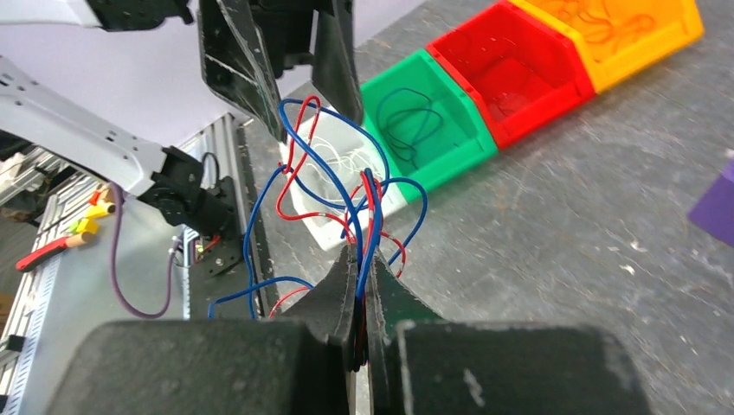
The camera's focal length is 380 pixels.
From the camera's viewpoint, is pixel column 650, row 142 closer in than pixel column 402, row 64?
=> Yes
Distance from camera to pixel column 460, row 303: does it exceed 600 millimetres?
=> No
From where the camera stands, is pixel column 306, row 276 or pixel column 650, row 257 closer?
=> Pixel column 650, row 257
Depth order question: does pixel column 273, row 239 come after pixel column 675, row 372 going away from the camera?
=> Yes
